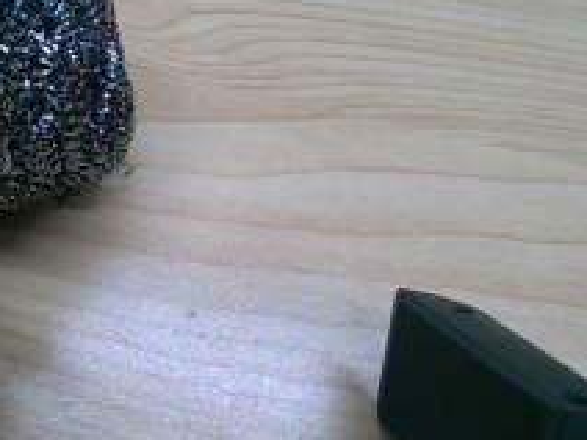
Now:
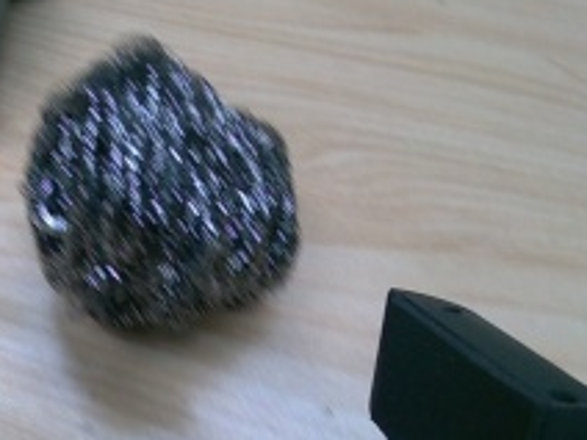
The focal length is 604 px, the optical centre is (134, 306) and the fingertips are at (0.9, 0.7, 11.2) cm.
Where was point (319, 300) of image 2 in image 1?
[176, 184]
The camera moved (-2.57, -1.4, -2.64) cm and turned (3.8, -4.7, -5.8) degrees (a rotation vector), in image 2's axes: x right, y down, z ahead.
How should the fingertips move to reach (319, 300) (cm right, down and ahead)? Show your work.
Same point in image 1: (176, 184)
Lens distortion: small
Corrected for the turn = (176, 184) rotated by (-3.8, 4.7, 5.8) degrees = (236, 232)
Disparity in x = 236 - 319 = -83 px
Pixels from centre = 236 - 134 = 102 px
Depth = (focal length * move right - pixels from centre * move ahead) / disparity = (604 * (-2.57) - 102 * (-2.64)) / (-83) = (-1552.28 - (-269.28)) / (-83) = -1283 / (-83) = 15.5 cm
Right of the camera = (x - centre x) * depth / focal length = (319 - 134) * 15.5 / 604 = 4.7 cm
Down from the camera = (y - centre y) * depth / focal length = (300 - 306) * 15.5 / 604 = -0.2 cm
Offset = (right, down, depth) - fingertips = (4.7, -0.2, 15.5) - (0.9, 0.7, 11.2) = (3.8, -0.9, 4.3) cm
Between the fingers? no
